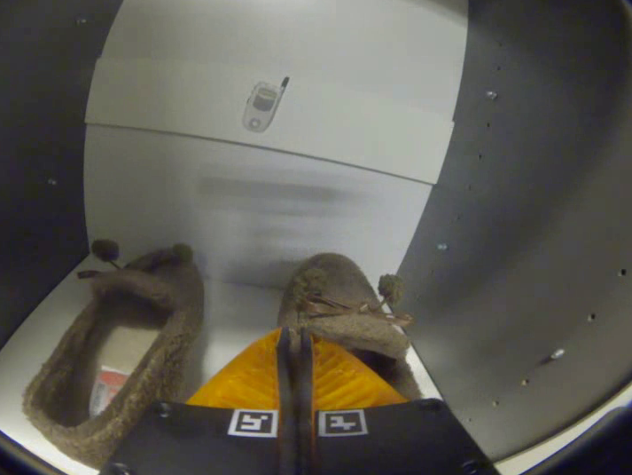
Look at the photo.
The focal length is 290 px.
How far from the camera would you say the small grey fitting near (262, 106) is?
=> 0.210 m
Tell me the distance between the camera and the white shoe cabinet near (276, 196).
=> 0.248 m
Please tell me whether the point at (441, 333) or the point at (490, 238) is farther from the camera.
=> the point at (441, 333)
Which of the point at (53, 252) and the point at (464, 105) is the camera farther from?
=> the point at (464, 105)
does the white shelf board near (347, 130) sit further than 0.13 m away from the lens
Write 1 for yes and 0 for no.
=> 1
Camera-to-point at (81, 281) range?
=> 0.208 m
